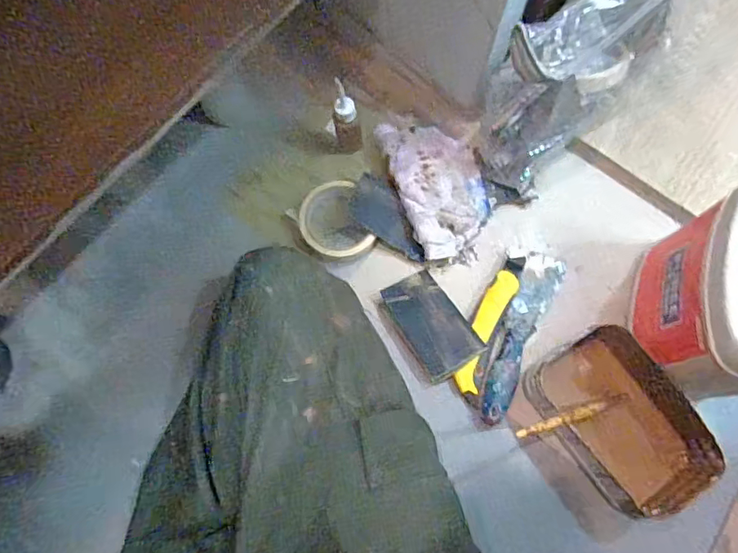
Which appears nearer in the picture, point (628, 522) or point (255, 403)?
point (255, 403)

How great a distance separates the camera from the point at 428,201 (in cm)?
61.7

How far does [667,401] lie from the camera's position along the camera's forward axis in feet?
1.787

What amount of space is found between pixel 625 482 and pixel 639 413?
0.075 m

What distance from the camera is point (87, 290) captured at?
639 millimetres

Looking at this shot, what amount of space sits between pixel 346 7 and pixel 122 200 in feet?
1.175

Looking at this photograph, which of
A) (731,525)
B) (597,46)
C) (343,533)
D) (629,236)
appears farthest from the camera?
(629,236)

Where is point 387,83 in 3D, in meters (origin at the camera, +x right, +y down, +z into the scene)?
(0.024, -0.250, 0.684)

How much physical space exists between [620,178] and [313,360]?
0.454 metres

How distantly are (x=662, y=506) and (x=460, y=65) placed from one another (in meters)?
0.550

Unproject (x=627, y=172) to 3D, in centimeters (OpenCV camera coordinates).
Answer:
(32.0, -12.9, 65.3)

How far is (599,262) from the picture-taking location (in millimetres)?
628

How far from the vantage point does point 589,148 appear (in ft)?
2.157

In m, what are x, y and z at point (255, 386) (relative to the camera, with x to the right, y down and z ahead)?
(-0.100, 0.096, 0.463)

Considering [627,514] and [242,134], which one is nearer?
[627,514]

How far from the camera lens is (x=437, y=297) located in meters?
0.608

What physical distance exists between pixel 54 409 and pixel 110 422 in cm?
6.2

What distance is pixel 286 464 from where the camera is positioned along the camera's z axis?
17.17 inches

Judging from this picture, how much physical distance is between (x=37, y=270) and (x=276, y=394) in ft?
1.173

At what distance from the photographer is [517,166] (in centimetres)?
63.2

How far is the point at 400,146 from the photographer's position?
64.7 cm

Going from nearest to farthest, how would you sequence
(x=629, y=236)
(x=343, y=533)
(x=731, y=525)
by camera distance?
(x=343, y=533) < (x=731, y=525) < (x=629, y=236)
